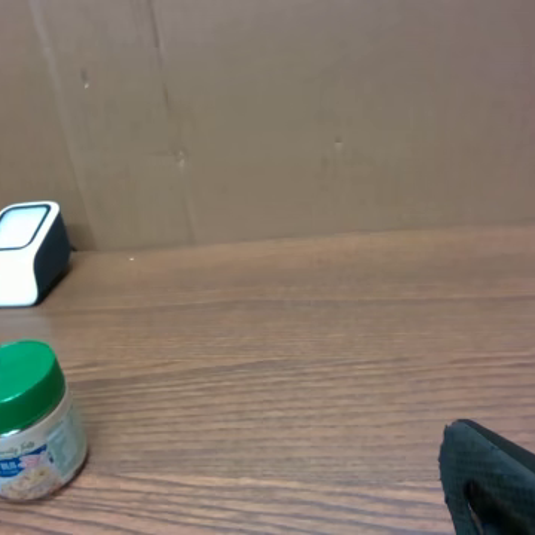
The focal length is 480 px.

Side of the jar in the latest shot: left.
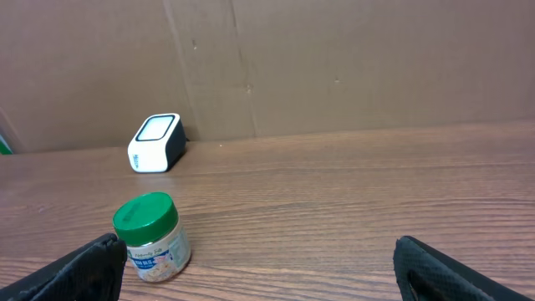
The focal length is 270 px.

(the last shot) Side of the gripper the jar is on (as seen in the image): left
